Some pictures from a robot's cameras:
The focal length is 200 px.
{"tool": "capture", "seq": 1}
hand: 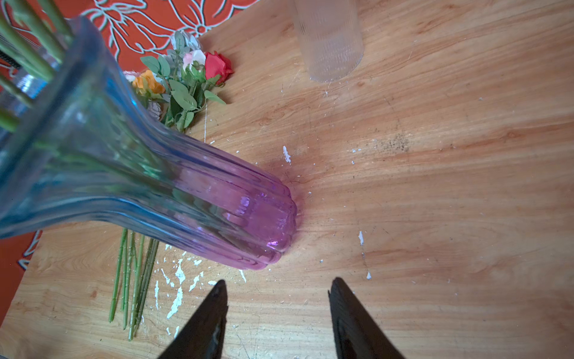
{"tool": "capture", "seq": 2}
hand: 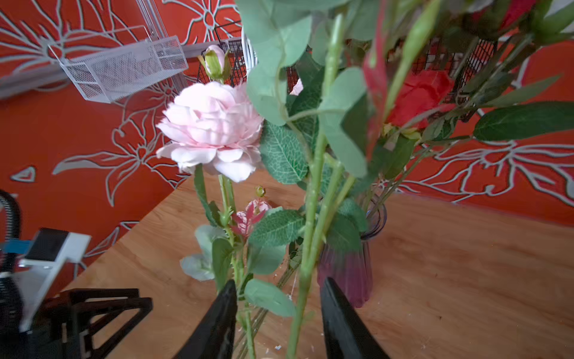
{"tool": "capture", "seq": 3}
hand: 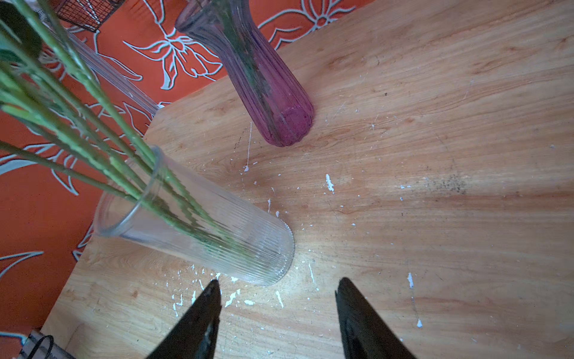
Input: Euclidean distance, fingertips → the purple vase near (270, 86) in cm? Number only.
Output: 25.8
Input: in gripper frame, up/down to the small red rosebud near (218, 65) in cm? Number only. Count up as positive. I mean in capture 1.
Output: 8.7
